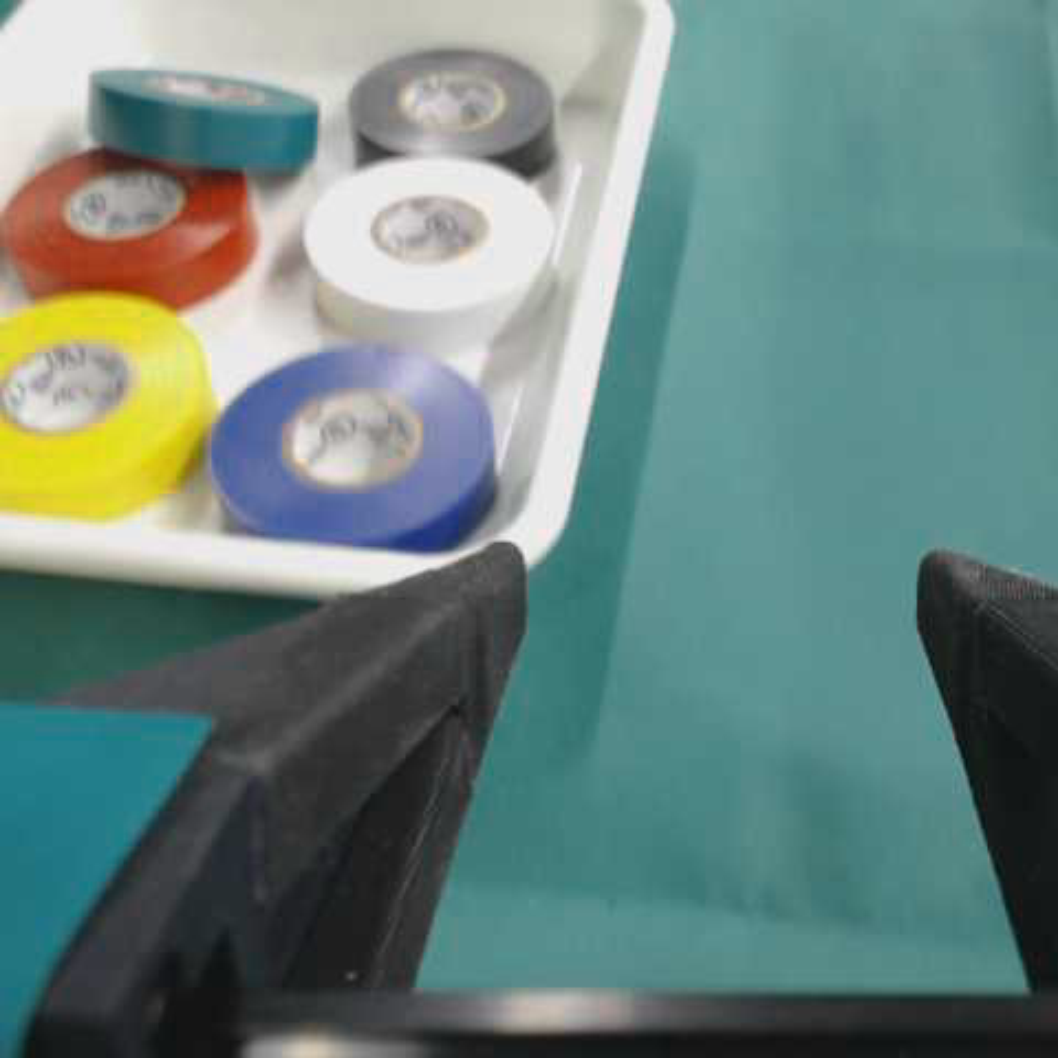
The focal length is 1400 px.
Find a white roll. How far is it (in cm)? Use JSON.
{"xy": [428, 247], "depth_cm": 43.7}
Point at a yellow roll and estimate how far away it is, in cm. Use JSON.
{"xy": [104, 386], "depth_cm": 39.2}
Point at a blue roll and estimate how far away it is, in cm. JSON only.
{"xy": [360, 446], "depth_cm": 38.3}
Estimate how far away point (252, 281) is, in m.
0.45
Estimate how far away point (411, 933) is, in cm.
13.0
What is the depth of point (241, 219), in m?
0.44
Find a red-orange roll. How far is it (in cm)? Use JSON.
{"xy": [104, 221], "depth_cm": 43.5}
